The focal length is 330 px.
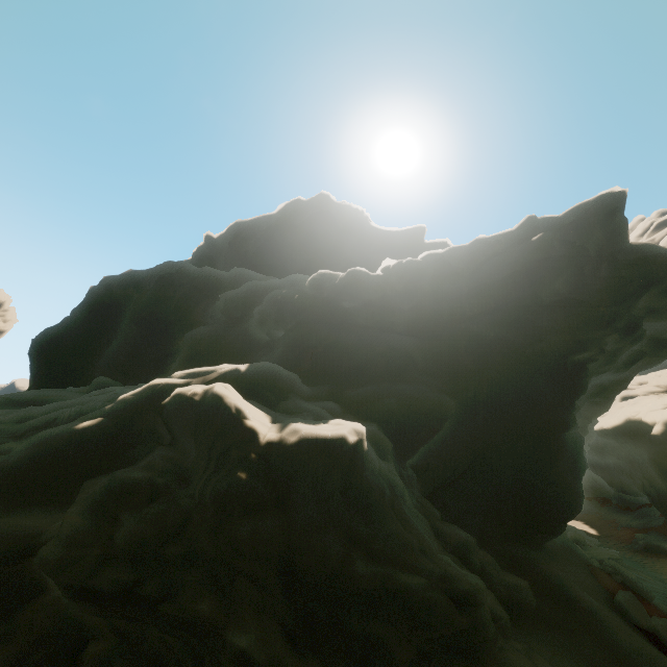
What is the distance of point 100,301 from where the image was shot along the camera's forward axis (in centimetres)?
2838

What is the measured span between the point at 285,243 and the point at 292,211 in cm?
611

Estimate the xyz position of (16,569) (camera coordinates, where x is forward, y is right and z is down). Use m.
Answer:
(7.13, -6.78, 5.05)

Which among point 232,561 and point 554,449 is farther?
point 554,449

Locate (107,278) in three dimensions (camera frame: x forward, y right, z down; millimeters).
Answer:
(29266, -19800, -4801)

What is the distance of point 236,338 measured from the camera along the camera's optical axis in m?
21.9

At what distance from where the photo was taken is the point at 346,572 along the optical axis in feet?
20.5

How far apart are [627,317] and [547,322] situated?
2.90 m

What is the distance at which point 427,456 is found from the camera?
42.8 feet

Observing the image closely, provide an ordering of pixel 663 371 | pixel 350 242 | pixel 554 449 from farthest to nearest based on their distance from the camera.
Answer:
pixel 350 242, pixel 663 371, pixel 554 449

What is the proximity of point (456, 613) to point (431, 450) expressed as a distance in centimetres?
608

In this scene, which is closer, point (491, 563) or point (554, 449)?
point (491, 563)

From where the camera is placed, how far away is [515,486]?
1234 centimetres

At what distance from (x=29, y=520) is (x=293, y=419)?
632 cm

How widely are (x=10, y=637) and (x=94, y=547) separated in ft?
9.67

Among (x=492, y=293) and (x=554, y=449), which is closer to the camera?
(x=554, y=449)

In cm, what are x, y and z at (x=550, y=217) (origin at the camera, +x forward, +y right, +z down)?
(1744, 1136, -608)

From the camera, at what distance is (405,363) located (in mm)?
15500

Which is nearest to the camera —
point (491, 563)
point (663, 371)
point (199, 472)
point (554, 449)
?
point (199, 472)

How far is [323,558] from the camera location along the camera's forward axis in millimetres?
6121

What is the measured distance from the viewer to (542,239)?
50.1 ft

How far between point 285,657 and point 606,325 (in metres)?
15.5

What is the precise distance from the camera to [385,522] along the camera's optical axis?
7.36m
